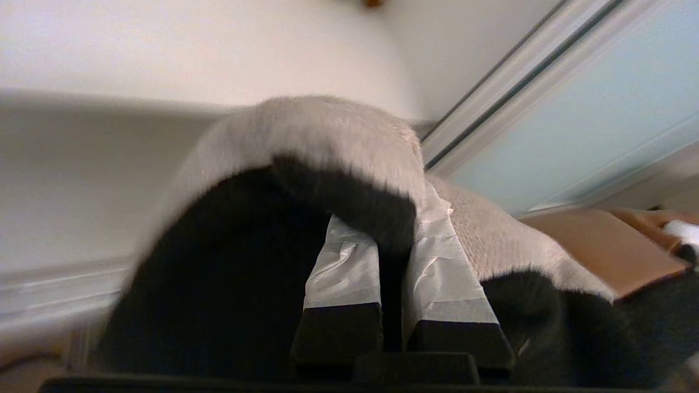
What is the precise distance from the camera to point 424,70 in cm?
69.5

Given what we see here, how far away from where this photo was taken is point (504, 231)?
141mm

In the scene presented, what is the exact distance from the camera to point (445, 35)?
65.1 centimetres

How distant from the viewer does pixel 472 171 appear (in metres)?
0.632
